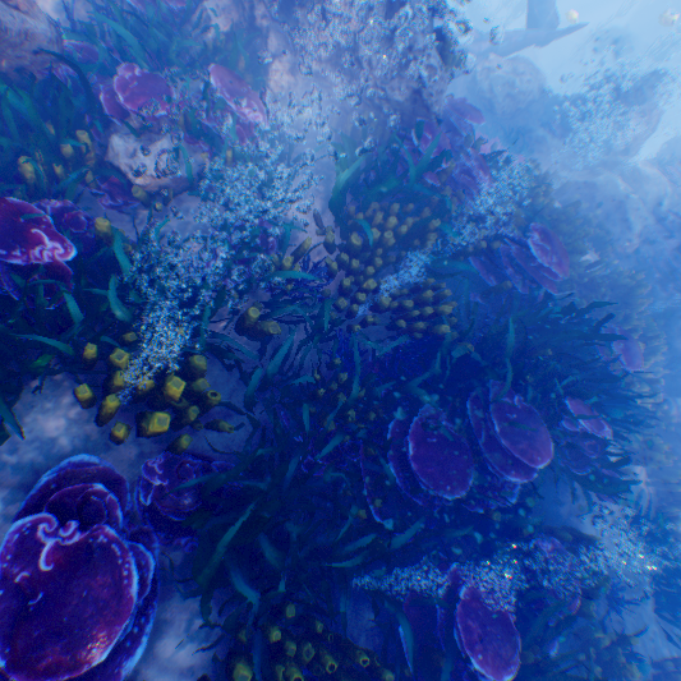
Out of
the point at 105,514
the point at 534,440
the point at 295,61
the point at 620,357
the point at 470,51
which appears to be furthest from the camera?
the point at 470,51

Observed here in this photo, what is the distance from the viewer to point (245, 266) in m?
5.35

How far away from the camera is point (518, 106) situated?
14120mm

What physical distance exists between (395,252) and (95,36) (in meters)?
5.50

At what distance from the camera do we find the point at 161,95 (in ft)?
16.4

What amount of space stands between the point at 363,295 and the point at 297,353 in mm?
1171

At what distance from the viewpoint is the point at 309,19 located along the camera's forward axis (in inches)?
225

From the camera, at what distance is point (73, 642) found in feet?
8.87

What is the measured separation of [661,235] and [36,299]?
16448mm

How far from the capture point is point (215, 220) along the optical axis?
18.6 feet

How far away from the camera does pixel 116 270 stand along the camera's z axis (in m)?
4.63

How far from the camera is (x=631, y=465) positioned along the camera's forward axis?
956 centimetres

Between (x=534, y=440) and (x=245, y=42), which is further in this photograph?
(x=245, y=42)

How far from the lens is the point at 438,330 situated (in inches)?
214

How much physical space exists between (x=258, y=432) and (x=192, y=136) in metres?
4.22

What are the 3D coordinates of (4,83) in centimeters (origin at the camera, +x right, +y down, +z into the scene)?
(-366, -280, 421)

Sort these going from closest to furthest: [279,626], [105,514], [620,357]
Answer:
[105,514] → [279,626] → [620,357]

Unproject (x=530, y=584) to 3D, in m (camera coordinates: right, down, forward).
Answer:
(2.37, 3.06, 5.31)

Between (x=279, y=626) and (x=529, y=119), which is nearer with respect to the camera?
(x=279, y=626)

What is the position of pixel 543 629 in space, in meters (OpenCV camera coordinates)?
(2.51, 3.59, 5.29)

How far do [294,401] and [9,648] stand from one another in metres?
3.09

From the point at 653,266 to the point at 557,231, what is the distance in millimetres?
5484

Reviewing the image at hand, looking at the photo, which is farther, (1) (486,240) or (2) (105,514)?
(1) (486,240)
